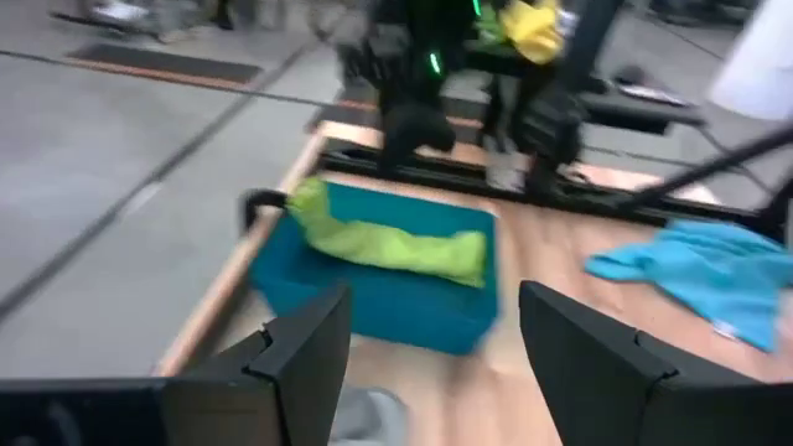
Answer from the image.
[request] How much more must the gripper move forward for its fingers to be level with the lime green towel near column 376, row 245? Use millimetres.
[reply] 367 mm
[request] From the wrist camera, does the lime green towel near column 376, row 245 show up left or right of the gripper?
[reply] left
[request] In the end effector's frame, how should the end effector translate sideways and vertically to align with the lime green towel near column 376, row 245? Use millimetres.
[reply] 41 mm to the left and 138 mm down
